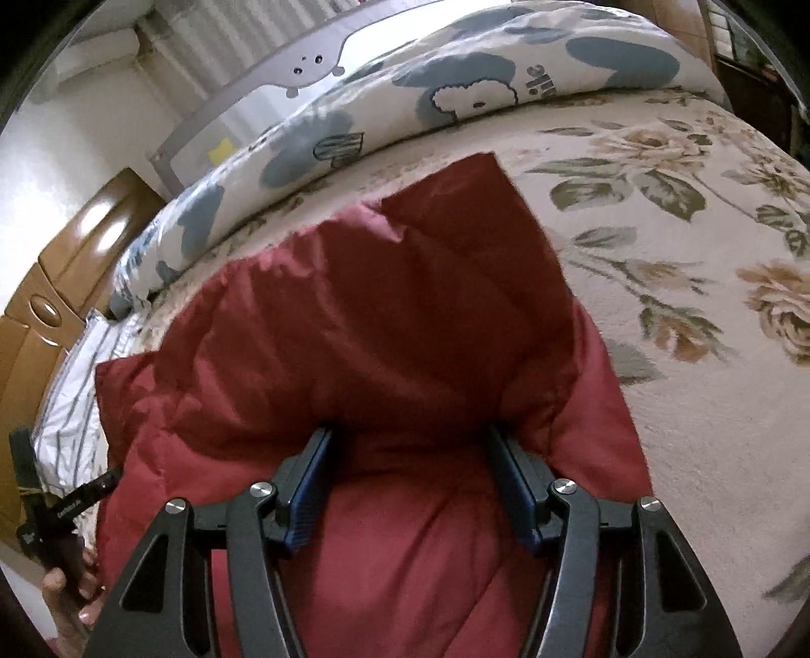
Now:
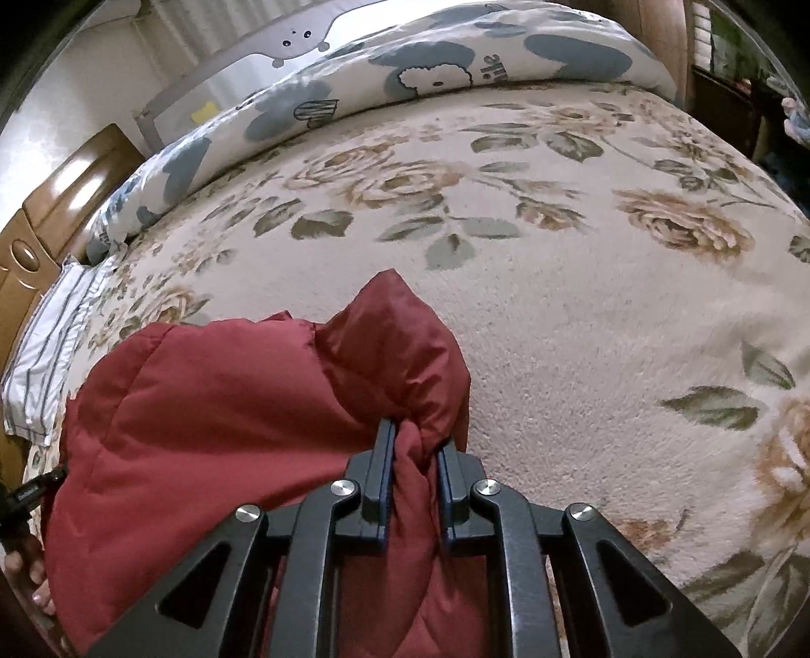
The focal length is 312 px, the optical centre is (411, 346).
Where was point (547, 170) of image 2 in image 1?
[658, 240]
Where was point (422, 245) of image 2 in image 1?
hidden
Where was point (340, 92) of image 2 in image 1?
[364, 123]
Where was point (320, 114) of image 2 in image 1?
[344, 151]
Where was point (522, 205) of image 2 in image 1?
[647, 313]
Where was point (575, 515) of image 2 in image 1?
on the gripper
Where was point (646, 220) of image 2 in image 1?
[775, 322]
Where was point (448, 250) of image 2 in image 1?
hidden
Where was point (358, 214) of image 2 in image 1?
hidden
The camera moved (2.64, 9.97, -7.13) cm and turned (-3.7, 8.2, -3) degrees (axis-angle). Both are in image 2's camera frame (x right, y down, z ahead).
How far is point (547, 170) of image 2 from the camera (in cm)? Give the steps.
Match in image 1: (658, 240)
Lens distortion: too large to triangulate
Depth ≈ 26.2 cm
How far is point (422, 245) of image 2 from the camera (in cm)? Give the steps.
Match in image 1: hidden, so can't triangulate
Depth ≈ 24.2 cm
